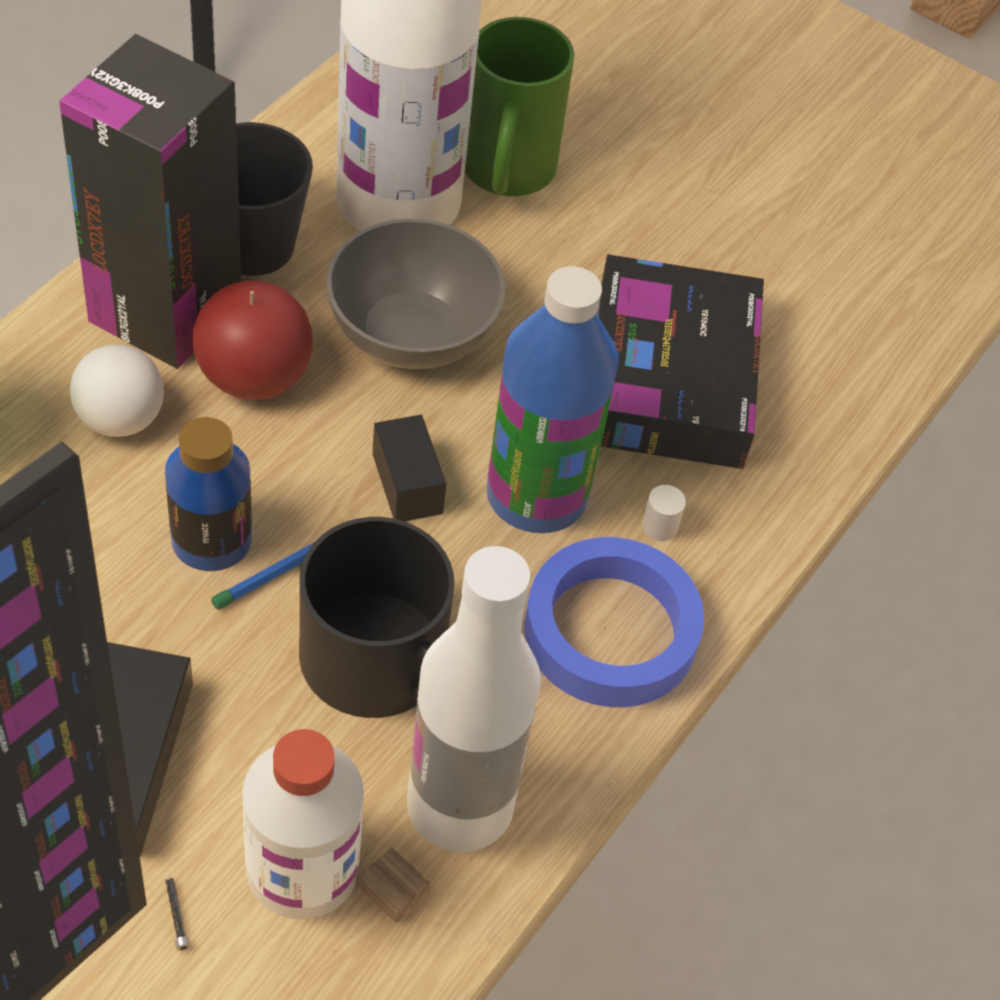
the block seen at (393, 885) z-depth (cm): 99.7
the point at (329, 66) depth (cm): 138.7
the mug seen at (518, 111) camera depth (cm): 125.3
the box seen at (682, 360) camera depth (cm): 120.0
camera depth of the point at (356, 847) (cm): 96.9
